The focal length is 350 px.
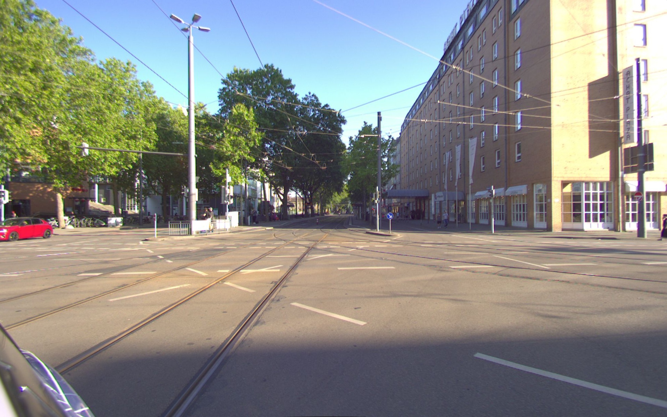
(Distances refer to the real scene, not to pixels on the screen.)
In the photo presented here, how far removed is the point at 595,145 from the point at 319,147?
32756 millimetres

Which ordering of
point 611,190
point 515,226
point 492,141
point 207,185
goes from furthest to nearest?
point 207,185, point 492,141, point 515,226, point 611,190

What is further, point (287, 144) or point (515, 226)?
point (287, 144)

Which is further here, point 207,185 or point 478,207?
point 207,185

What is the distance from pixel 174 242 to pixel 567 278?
18.4m

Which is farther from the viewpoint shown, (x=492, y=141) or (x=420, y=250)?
(x=492, y=141)

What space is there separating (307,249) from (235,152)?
2100 centimetres

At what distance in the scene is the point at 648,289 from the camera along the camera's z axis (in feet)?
21.8

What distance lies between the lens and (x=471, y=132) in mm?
42621

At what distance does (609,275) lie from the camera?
8.13 metres

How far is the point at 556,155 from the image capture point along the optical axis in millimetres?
26527

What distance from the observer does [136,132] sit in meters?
38.0

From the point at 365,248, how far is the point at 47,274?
11.0 meters

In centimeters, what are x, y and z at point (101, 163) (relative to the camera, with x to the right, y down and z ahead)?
(-2244, -423, 3428)

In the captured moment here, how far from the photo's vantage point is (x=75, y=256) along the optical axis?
1310 centimetres

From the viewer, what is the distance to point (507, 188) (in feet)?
109

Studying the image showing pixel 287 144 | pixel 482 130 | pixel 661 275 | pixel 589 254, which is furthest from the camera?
pixel 287 144

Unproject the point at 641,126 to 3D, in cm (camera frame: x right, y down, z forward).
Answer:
(2450, -612, 2711)

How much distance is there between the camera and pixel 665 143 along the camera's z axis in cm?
2725

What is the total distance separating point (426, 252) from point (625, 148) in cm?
2446

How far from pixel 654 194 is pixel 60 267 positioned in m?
37.9

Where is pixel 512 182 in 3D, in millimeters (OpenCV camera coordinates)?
(17356, -2279, 32618)

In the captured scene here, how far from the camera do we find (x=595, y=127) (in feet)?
88.6
